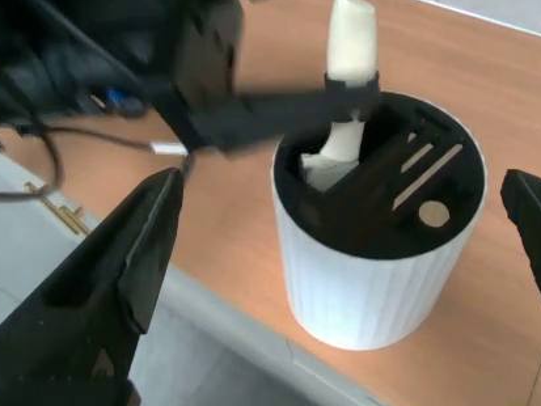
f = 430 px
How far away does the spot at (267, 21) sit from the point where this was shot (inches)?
27.8 inches
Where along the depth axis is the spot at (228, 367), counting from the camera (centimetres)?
112.8 centimetres
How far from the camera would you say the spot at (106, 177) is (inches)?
21.8 inches
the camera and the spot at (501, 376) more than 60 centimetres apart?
no
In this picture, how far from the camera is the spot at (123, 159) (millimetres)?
568 millimetres
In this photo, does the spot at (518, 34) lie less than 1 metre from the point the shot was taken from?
yes
